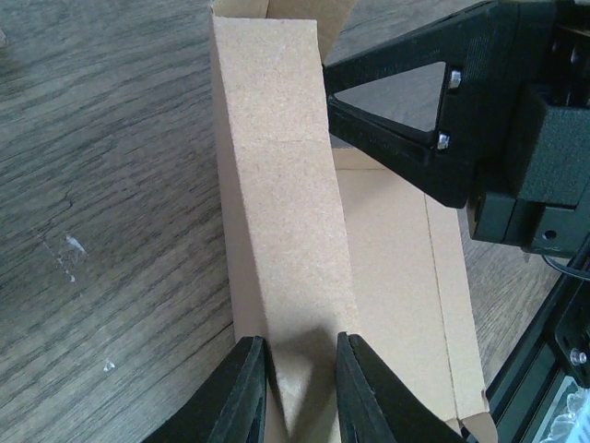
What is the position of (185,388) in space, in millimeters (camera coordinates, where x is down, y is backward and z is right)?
(87, -192, -61)

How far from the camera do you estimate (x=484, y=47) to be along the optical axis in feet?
0.345

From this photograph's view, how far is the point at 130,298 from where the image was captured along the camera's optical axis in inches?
7.39

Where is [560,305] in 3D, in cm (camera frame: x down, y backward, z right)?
(7.7, -34.1, 24.9)

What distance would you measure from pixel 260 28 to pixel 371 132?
6.0cm

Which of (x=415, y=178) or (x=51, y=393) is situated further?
(x=51, y=393)

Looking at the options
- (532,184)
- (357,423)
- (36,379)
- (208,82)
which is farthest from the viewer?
(208,82)

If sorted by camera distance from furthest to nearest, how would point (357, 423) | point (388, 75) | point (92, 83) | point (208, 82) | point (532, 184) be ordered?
point (208, 82)
point (92, 83)
point (388, 75)
point (532, 184)
point (357, 423)

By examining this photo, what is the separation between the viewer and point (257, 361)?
81 mm

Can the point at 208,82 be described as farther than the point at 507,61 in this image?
Yes

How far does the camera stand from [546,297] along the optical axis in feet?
1.120

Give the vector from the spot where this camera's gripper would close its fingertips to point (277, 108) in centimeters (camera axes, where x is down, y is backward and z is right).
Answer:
(-6.7, -0.5, -0.6)

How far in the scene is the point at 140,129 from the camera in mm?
204

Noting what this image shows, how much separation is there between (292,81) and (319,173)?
0.028 m

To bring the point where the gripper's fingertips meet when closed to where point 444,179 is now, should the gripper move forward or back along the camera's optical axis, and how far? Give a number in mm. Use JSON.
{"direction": "forward", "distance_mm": 35}

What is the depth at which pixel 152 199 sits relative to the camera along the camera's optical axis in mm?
201

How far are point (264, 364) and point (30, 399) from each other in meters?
0.141

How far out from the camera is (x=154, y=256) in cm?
19.6

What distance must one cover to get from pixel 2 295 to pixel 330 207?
0.164 metres

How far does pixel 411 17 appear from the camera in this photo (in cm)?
32.1

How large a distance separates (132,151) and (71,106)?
0.037m

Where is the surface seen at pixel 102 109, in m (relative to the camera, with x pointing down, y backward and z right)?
(-0.063, -0.197, -0.108)

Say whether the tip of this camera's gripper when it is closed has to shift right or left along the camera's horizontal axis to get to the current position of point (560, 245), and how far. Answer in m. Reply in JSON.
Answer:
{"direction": "right", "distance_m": 0.075}

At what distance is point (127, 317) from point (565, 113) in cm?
19.7

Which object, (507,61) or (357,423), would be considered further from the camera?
(507,61)

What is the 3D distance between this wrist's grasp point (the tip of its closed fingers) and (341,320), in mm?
14

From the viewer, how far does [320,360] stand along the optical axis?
91 mm
